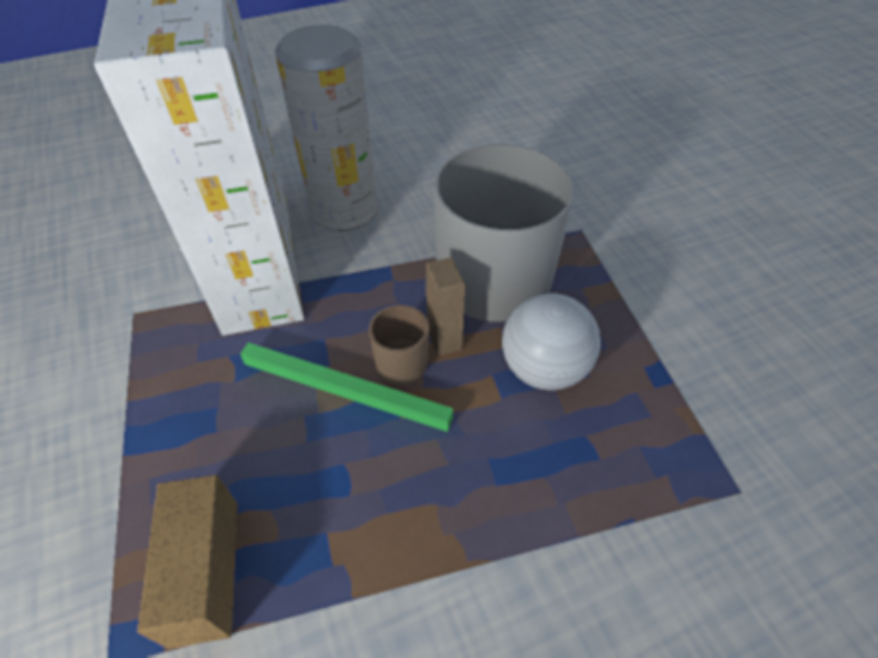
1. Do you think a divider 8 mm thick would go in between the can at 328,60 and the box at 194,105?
Yes.
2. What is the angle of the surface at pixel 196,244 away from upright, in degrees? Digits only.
0
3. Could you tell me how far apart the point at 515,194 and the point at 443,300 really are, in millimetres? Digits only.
118
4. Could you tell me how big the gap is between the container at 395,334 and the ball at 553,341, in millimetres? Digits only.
44
